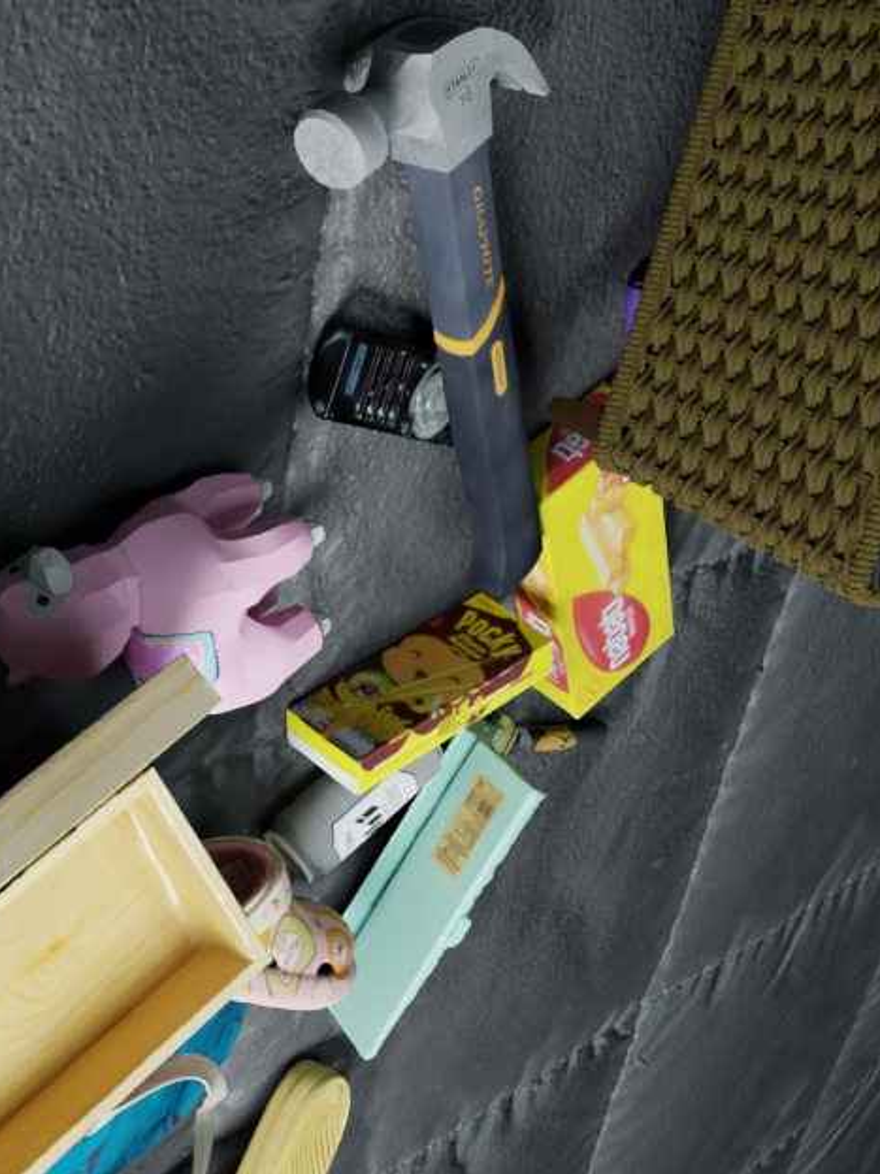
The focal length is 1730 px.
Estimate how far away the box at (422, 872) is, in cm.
101.9
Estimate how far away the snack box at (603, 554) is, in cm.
102.5
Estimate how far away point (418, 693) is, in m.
0.945
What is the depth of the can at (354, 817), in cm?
98.4
